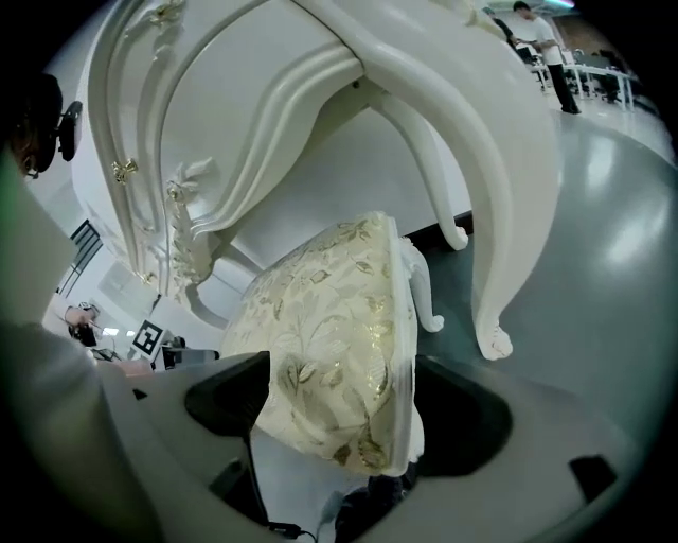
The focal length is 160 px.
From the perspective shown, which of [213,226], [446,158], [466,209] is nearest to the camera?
[213,226]

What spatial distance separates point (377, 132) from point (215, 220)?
18.36 inches

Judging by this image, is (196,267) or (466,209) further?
(466,209)

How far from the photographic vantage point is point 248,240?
2.385 ft

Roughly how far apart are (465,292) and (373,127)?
0.544 meters

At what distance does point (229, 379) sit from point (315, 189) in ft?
1.874

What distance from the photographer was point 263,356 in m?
0.073

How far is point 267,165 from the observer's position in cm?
8.3

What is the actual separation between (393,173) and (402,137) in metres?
0.110

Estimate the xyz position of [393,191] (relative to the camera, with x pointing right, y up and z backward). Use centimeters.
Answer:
(18.5, 27.5, -47.6)

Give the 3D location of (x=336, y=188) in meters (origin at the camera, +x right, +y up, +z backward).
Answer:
(-0.004, 0.292, -0.499)

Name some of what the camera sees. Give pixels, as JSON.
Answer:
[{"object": "person", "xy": [551, 54]}]

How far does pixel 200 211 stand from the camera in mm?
118

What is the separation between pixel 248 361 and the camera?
0.064 meters

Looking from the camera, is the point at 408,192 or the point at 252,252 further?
the point at 252,252

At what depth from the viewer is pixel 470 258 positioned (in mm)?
448

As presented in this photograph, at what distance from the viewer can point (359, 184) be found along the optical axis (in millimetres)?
478

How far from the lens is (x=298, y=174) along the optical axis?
0.472 meters
